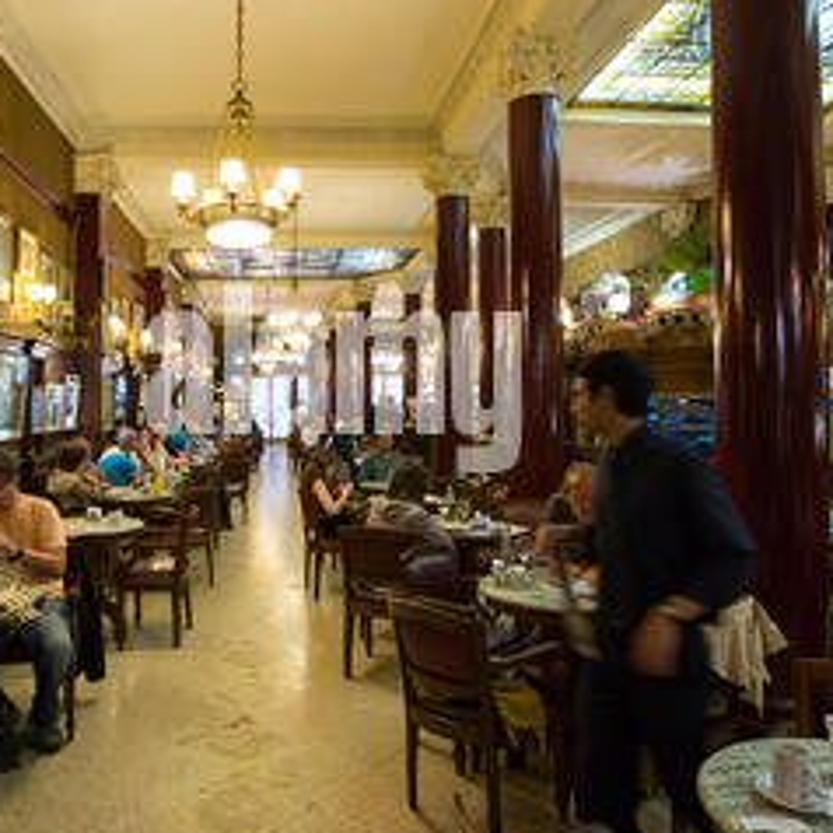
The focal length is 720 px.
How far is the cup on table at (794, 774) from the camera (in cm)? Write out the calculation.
Edge pixels: (797, 740), (797, 810)
Actual size ≈ 14.4 cm
Size in the image = 810 - 740 = 70 px
Depth = focal length * actual size / size in the image = 720 * 14.4 / 70 = 148.1 cm
